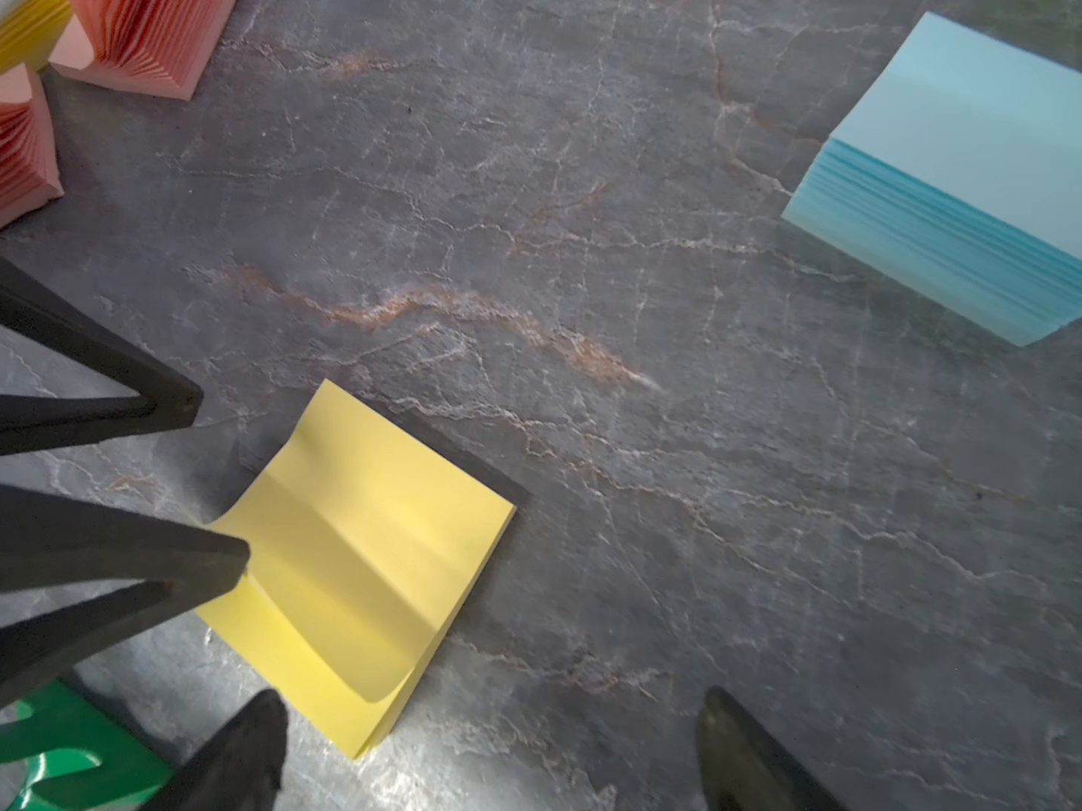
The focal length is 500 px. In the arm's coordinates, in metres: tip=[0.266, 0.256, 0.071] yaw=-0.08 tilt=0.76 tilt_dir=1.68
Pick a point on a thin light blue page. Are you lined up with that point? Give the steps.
Thin light blue page: at (1043, 144)
Where the gripper would land if lowered straight down: (521, 675)
Error right in the image ≈ 0.155 m
Error up in the image ≈ 0.141 m
Image right, in the arm's axes = (cos(yaw), sin(yaw)) = (cos(-0.08), sin(-0.08)) = (0.997, -0.080)
Image up, in the arm's axes = (-sin(yaw), cos(yaw)) = (0.080, 0.997)
Move = error right · image right + error up · image up = 0.155 · (0.997, -0.080) + 0.141 · (0.080, 0.997) = (0.166, 0.128) m
New position = tip + move = (0.266, 0.256) + (0.166, 0.128) = (0.432, 0.384) m
Distance to move = √(0.166² + 0.128²) = 0.210 m
Lined up (within 0.02 m)? 0.210 ≥ 0.02, so no
